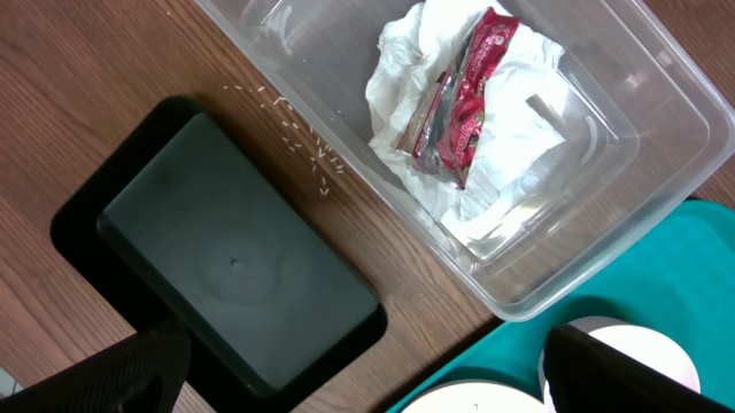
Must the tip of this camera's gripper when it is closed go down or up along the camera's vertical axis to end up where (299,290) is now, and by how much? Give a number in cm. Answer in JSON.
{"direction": "down", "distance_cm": 4.6}

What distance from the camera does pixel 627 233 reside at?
0.768 ft

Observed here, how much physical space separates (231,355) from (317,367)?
0.09 m

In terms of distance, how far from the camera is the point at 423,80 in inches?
10.91

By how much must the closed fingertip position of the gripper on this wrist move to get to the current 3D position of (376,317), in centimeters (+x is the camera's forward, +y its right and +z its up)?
(26.2, 0.7, -7.1)

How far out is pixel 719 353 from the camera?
1.120 feet

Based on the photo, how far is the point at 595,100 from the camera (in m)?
0.31

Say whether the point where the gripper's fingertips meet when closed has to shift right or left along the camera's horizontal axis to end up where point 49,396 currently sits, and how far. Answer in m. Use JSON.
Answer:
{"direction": "left", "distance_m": 0.049}

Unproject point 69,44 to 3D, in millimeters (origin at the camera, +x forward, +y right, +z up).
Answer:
(344, -280, 153)

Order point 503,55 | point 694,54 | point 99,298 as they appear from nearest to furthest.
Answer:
1. point 503,55
2. point 694,54
3. point 99,298

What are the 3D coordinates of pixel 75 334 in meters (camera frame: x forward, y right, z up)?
(0.385, -0.307, -0.132)

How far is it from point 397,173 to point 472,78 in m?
0.09

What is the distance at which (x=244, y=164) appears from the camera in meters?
0.35

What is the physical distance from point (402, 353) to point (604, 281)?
0.656 feet

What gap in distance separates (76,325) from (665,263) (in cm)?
57.9

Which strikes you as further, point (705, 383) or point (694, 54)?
point (705, 383)

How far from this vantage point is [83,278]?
0.38 metres

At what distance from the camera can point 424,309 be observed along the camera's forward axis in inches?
14.06

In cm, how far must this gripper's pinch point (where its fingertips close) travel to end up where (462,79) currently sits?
22.3

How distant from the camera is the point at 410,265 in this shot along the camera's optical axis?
0.35m

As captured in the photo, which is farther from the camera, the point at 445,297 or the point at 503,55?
the point at 445,297

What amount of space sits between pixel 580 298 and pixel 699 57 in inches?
8.99

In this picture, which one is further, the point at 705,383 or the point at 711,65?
the point at 705,383

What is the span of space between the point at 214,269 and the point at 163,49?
0.688ft

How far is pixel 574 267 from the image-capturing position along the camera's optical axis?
25.0 centimetres

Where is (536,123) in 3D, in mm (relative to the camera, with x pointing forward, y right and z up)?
(312, 140, 71)

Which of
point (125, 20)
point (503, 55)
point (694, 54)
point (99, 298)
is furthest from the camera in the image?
point (99, 298)
